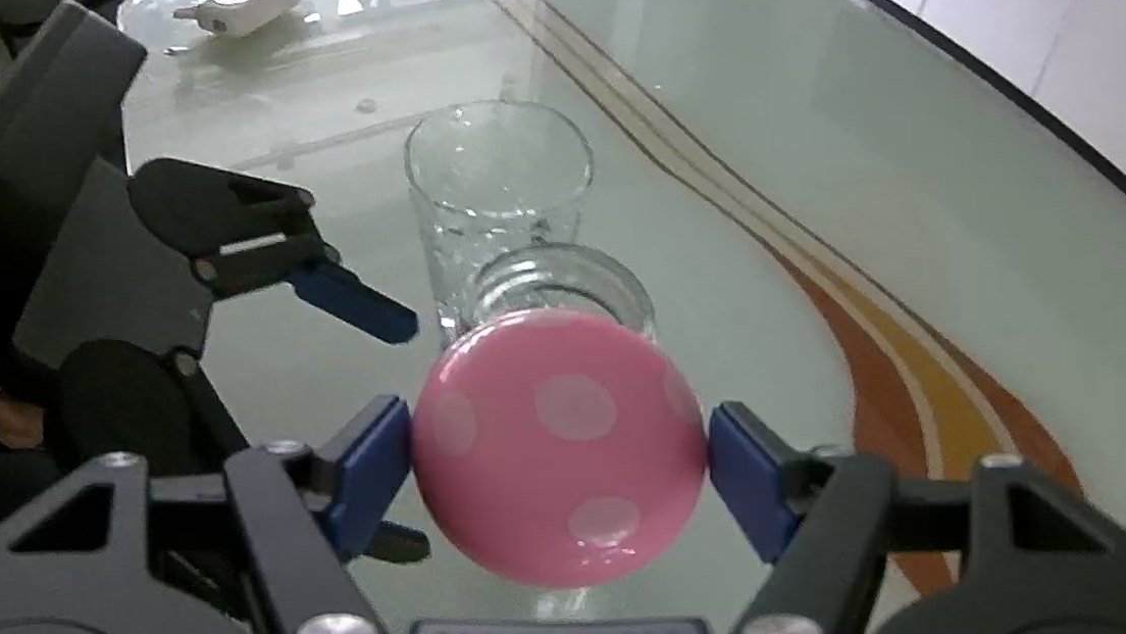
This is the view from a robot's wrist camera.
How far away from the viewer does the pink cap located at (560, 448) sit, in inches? 4.6
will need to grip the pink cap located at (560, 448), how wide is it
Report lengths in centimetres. 5.0
